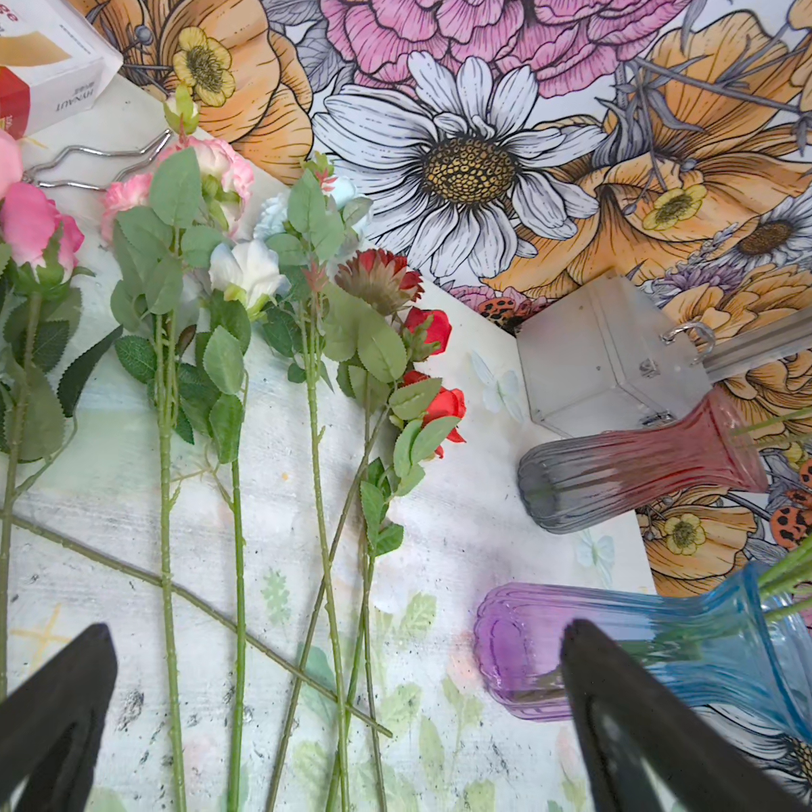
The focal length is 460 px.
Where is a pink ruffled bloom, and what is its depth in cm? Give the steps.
Pixel: (577, 38)
Opposite edges: (337, 48), (644, 48)
Size in the image = 644 - 337 = 307 px
Physical size ≈ 27.4 cm
Distance = focal length · physical size / size in the image = 460 · 27.4 / 307 = 41.1 cm
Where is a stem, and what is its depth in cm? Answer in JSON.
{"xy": [36, 297], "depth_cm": 28.5}
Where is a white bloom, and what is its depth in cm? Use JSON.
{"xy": [442, 153], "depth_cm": 49.4}
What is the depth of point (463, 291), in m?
0.668
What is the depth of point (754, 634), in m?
0.267
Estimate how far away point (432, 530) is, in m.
0.447
